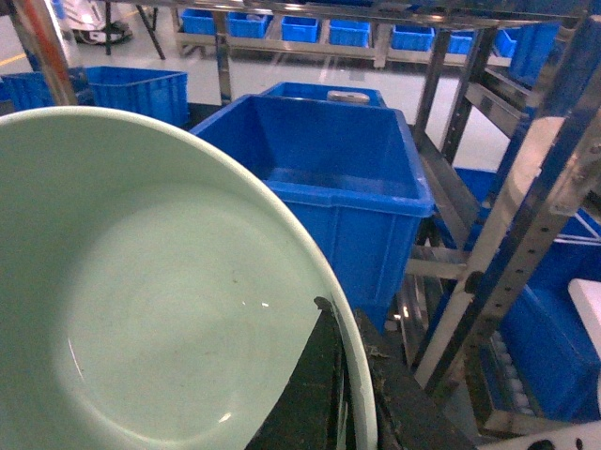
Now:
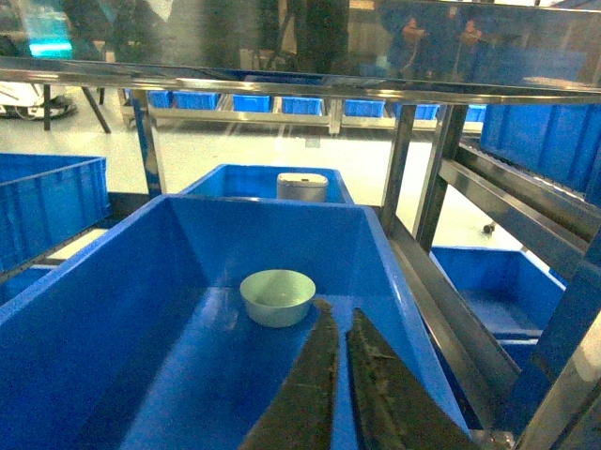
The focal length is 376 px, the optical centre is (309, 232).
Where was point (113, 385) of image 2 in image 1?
hidden
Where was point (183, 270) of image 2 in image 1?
[258, 153]
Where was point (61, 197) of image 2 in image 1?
[160, 101]
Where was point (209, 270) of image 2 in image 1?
[277, 154]
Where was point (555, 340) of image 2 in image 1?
[501, 177]
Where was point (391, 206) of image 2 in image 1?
[421, 124]
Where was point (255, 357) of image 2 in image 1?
hidden
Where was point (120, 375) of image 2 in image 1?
hidden
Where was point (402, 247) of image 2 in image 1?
[426, 157]
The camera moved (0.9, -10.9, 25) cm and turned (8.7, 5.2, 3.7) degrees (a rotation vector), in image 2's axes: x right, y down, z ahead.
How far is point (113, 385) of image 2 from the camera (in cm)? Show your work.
In image 1: hidden, so can't triangulate
Depth by eye ≈ 44.7 cm
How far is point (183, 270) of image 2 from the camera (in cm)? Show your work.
In image 1: (258, 153)
Lens distortion: small
Corrected for the turn = (258, 153) rotated by (-8.7, -5.2, -3.7) degrees = (221, 215)
Disparity in y = 215 - 270 = -55 px
Pixels from centre = 215 - 232 = -17 px
Depth = (focal length * move down - pixels from centre * move ahead) / disparity = (376 * (-10.9) - (-17) * 25) / (-55) = (-4098.4 - (-425)) / (-55) = -3673.4 / (-55) = 66.8 cm
